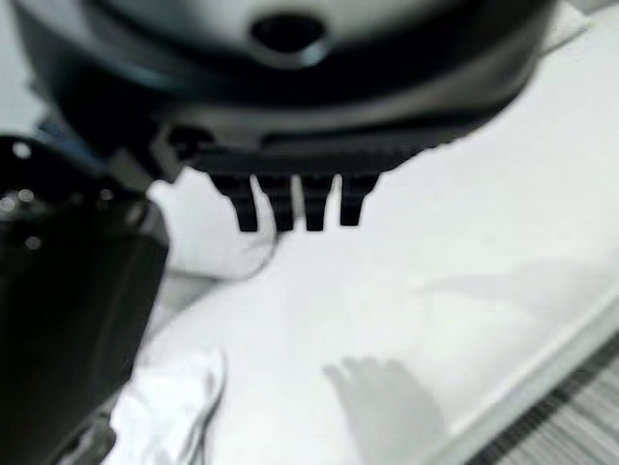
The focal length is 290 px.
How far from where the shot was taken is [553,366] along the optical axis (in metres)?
0.272

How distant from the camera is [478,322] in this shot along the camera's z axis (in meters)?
0.266

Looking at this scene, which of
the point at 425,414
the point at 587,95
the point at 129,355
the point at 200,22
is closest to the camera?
the point at 200,22

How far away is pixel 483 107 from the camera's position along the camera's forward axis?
0.198ft

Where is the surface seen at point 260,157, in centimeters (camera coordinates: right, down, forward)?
(-1.2, -2.1, 7.2)

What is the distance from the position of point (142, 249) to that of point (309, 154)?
43 mm

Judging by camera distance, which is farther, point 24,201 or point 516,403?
point 516,403

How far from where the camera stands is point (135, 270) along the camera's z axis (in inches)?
2.37

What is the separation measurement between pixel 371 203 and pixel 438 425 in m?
0.318

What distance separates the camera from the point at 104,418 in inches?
2.77

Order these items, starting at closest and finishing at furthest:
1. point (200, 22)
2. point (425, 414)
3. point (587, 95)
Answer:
point (200, 22) < point (425, 414) < point (587, 95)

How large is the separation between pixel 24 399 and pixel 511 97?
0.106 m

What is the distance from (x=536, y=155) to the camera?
0.345m

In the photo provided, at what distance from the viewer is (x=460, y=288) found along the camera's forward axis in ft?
0.931

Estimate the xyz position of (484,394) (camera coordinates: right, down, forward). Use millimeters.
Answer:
(155, 135, 258)

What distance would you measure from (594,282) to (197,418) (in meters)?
0.429

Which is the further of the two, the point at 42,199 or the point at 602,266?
the point at 602,266

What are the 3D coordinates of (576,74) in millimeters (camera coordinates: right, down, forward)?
(385, -241, 414)

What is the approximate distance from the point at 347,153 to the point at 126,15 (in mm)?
49

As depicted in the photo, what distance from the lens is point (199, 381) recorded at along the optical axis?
1.201 ft

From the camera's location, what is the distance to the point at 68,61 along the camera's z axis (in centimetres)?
5.0

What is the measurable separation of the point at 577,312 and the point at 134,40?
36.4cm
